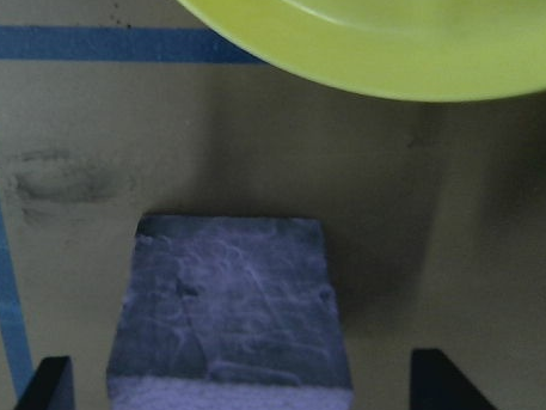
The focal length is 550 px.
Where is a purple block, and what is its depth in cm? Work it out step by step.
Location: (224, 331)
Opposite edges: (116, 330), (341, 330)
Apparent size = 341 − 116 = 225 px
Real size ≈ 5.8 cm
Depth = focal length × real size ÷ apparent size = 550 × 5.8 ÷ 225 = 14.2 cm
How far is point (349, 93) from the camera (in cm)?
15.9
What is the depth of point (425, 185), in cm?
17.3
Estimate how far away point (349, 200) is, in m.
0.177
